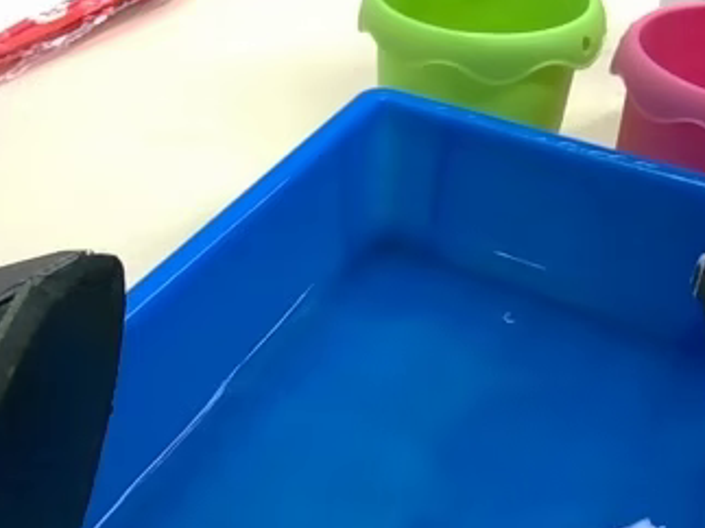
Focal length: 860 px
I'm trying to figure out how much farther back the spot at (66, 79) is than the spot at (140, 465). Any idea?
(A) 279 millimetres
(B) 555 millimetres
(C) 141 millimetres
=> A
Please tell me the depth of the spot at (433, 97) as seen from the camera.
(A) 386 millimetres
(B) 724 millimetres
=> A
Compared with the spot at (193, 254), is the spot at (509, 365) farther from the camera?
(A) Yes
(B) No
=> A
